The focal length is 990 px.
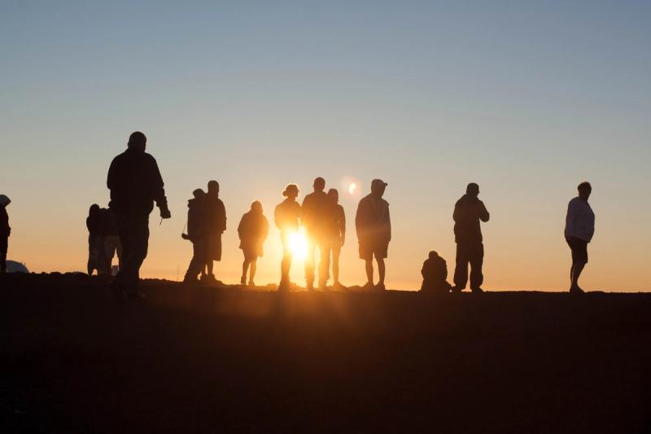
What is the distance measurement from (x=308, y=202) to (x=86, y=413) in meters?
9.65

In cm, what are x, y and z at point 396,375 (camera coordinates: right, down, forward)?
(78, 174, 1089)

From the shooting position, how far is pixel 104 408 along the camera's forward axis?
9656mm

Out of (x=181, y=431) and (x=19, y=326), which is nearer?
(x=181, y=431)

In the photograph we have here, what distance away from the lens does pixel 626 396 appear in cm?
1046

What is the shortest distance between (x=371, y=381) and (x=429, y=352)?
4.06ft

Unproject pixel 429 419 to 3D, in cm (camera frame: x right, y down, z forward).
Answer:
(103, 201, 985)

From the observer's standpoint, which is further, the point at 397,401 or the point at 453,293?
the point at 453,293

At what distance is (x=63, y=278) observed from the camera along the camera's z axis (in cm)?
1917

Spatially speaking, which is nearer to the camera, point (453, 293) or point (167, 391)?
point (167, 391)

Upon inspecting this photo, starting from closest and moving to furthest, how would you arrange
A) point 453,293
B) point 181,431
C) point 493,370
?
point 181,431, point 493,370, point 453,293

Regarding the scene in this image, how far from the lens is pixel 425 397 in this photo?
1034 centimetres

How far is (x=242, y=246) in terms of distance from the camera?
22.2 meters

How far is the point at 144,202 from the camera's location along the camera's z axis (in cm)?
1439

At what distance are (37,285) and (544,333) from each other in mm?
8570

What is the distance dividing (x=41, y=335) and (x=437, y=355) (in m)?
4.78

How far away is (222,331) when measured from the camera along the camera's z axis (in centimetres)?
1244

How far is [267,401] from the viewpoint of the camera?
1012 centimetres

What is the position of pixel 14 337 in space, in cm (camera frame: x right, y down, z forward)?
(-374, 145, 1192)

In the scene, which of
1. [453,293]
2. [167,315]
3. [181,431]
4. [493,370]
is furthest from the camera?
[453,293]

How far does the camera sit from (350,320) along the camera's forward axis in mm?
13453

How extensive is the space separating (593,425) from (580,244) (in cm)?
850

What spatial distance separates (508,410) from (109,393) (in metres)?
4.05
